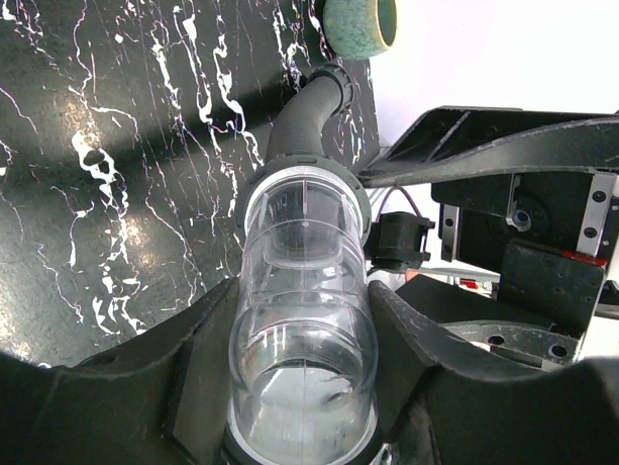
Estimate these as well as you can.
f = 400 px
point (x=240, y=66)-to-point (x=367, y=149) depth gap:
12 inches.
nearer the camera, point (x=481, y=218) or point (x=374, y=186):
Point (x=374, y=186).
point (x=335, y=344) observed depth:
4 inches.
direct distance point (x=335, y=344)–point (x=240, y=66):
16 inches.
